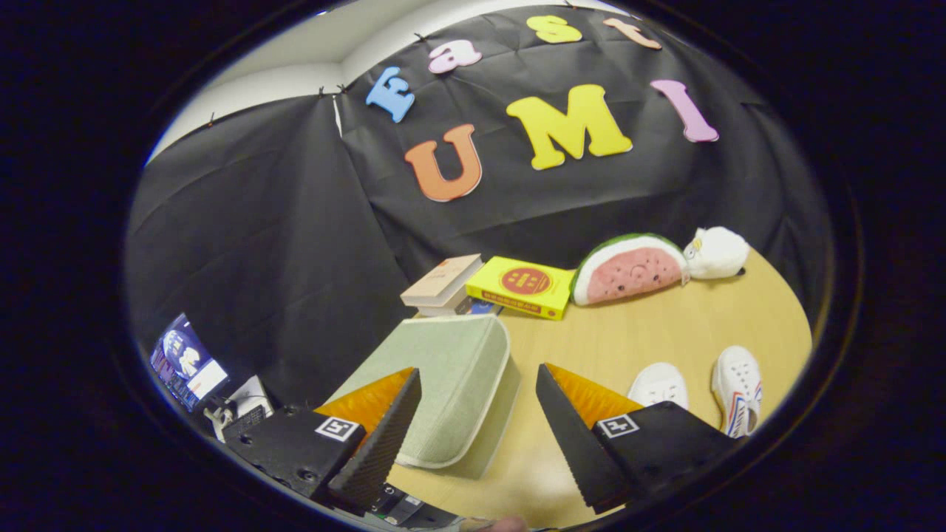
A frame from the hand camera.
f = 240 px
What is the real-world size of the yellow carton at its longest? Roughly is fine.
25 centimeters
